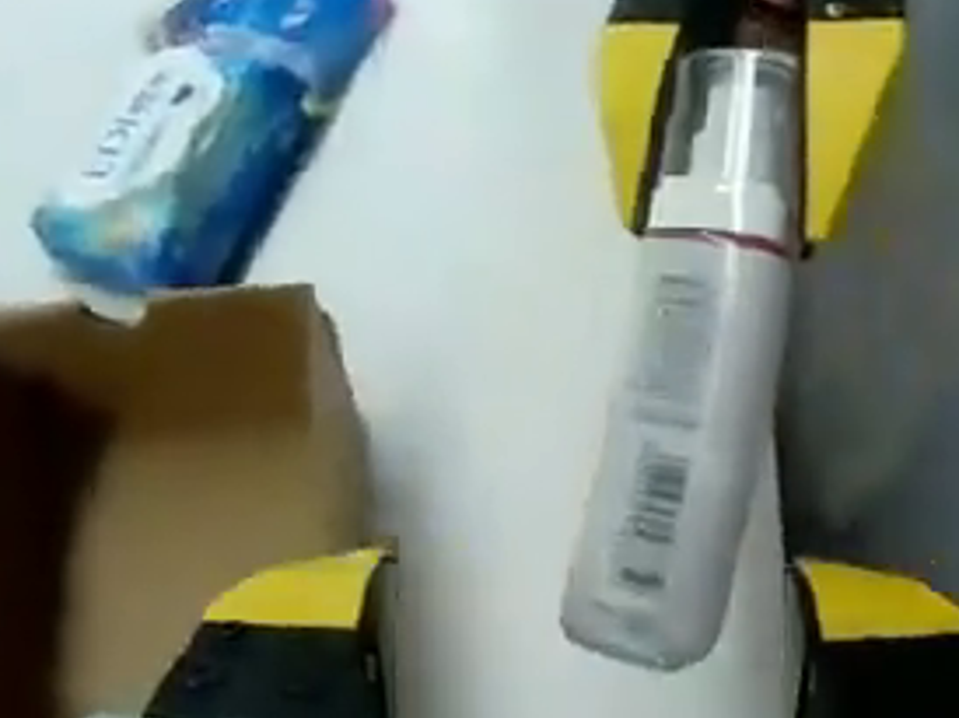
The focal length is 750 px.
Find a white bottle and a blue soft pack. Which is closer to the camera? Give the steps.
White bottle: at (691, 408), depth ≈ 12.6 cm
Blue soft pack: at (169, 204), depth ≈ 29.7 cm
Compare the depths: 12.6 < 29.7
Closer to the camera: white bottle
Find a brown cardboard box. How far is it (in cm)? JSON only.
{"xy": [22, 495], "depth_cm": 22.6}
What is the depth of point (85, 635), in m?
0.22
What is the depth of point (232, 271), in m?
0.34
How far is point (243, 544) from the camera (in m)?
0.26
